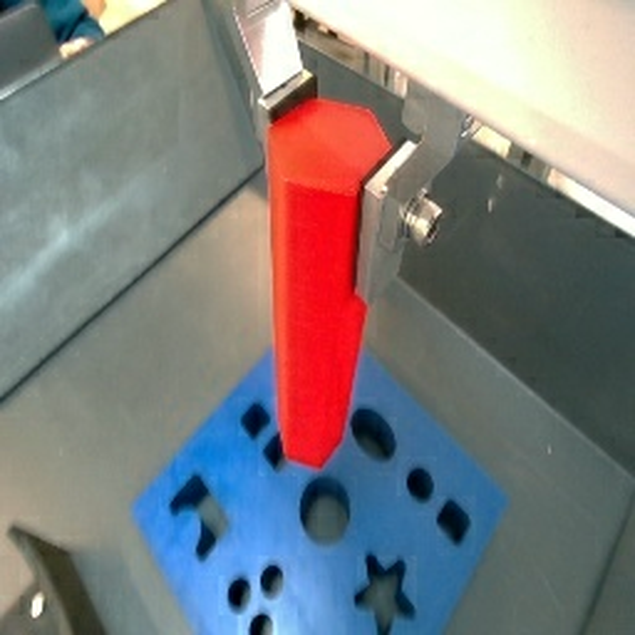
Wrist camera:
Q1. Can you measure point column 254, row 432 to the block at column 236, row 509? In millimeters, please. Digits only.
A1. 74

Q2. Give an estimate of the distance between point column 85, row 60 and point column 135, row 323. In millimeters, please. Digits only.
A2. 252

Q3. How far is point column 462, row 120 from me, looking through this camera? In millimeters, please. Digits only.
A3. 93

Q4. How long would a straight line from point column 70, row 564 to point column 566, row 430 be? In millimeters, please. Digits only.
A4. 496

